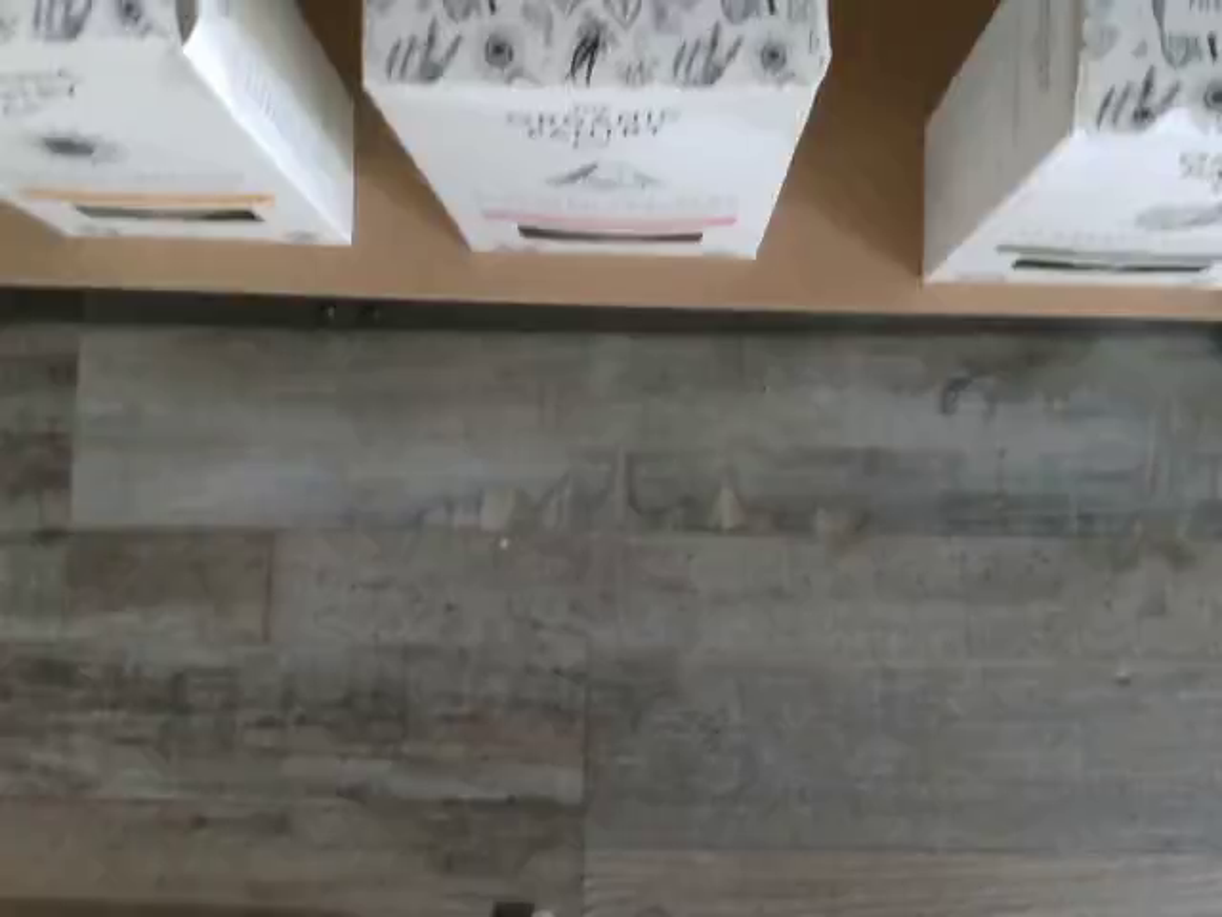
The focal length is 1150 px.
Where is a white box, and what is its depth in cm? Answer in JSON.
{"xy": [1087, 191], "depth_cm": 34.6}
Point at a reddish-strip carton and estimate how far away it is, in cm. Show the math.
Location: (602, 153)
Endpoints: (392, 129), (802, 129)
Apparent size = 802 − 392 = 410 px
Physical size ≈ 11.9 cm
Distance = focal length × physical size / apparent size = 1150 × 11.9 / 410 = 33.4 cm
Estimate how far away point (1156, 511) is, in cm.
54.2
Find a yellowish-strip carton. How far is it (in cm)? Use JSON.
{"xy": [172, 134], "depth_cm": 36.3}
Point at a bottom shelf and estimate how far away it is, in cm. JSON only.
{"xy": [611, 277], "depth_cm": 48.3}
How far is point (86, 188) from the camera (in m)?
0.414
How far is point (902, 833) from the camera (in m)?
0.532
